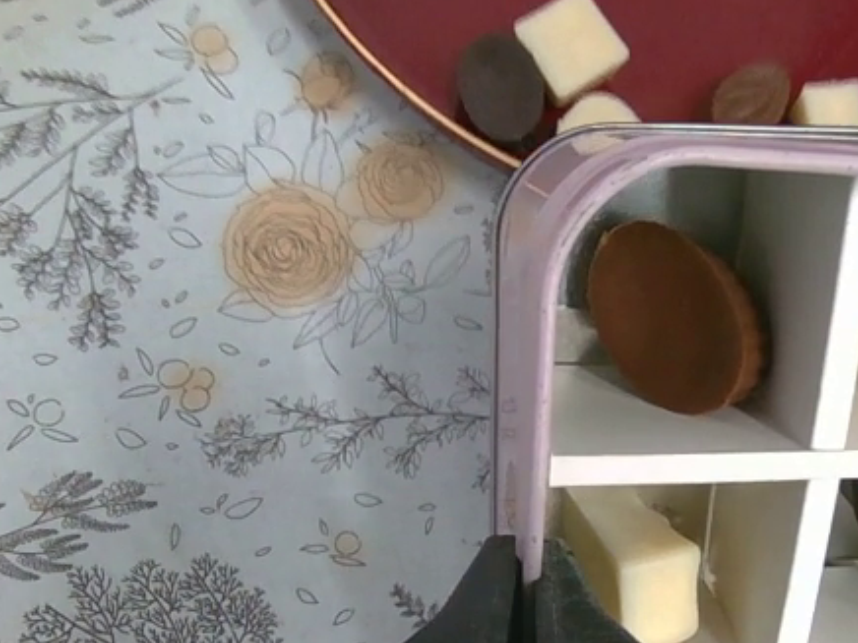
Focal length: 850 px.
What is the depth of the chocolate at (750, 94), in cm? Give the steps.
Physical size ≈ 2.4 cm
Edge pixels: (715, 94), (790, 94)
Size in the image = 790 - 715 = 75 px
Distance = focal length · physical size / size in the image = 850 · 2.4 / 75 = 27.2 cm
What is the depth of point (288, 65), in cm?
26.5
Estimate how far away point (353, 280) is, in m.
0.260
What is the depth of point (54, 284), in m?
0.247
